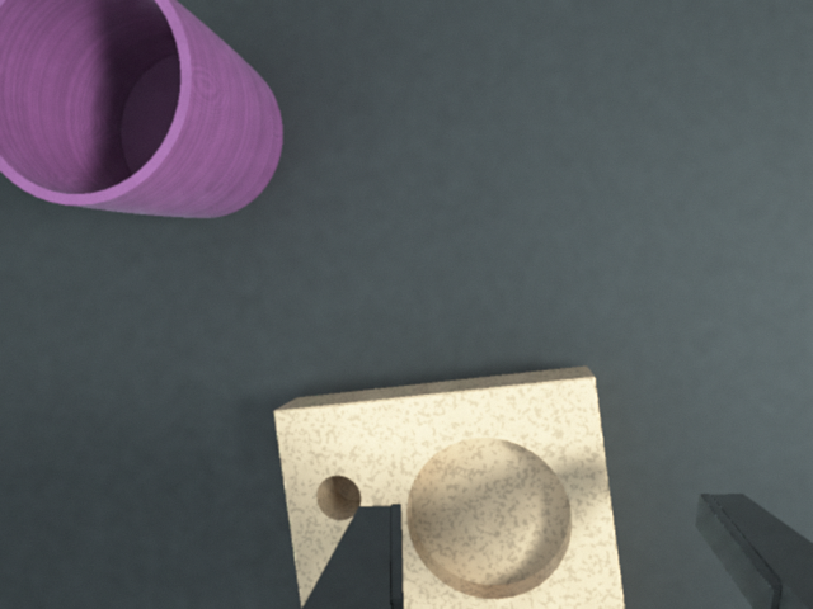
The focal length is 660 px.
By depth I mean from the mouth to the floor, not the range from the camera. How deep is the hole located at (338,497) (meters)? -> 0.016 m
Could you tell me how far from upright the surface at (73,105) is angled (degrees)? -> 2°
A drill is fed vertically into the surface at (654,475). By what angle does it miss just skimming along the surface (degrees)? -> 90°
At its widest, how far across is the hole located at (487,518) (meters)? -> 0.042 m
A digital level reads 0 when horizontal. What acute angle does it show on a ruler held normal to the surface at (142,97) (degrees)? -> 90°
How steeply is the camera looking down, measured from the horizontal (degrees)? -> 80°
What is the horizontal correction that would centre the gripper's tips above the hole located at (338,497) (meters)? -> 0.054 m
